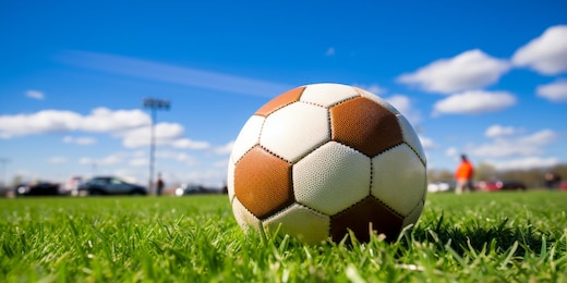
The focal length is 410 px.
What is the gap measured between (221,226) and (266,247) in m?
1.40

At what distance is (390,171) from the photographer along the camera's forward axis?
2.44 m

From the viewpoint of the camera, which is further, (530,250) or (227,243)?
(227,243)

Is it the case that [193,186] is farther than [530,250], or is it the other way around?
[193,186]

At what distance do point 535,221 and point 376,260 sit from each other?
2.99 metres

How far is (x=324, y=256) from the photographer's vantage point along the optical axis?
2.09 m

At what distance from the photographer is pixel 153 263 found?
182cm

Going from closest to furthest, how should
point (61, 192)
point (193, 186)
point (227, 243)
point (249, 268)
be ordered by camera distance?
point (249, 268), point (227, 243), point (61, 192), point (193, 186)

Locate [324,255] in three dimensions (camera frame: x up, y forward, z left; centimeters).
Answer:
(-59, 213, -21)

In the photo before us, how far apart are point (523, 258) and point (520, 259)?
211 mm

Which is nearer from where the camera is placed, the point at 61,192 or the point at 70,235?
the point at 70,235

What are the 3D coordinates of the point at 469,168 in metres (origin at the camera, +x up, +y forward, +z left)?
(-1.23, 18.97, -8.54)

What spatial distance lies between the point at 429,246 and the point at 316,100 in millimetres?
1064

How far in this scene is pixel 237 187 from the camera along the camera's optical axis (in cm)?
266

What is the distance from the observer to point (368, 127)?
2467 mm

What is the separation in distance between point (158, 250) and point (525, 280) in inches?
68.8

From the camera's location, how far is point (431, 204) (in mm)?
8075

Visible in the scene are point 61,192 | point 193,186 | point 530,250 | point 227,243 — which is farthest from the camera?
point 193,186

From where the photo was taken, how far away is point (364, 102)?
2632 millimetres

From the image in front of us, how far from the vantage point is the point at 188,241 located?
2541mm

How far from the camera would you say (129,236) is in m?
2.65

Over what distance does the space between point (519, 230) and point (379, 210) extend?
1234mm

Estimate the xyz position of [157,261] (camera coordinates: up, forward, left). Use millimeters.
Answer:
(-583, 1951, 609)
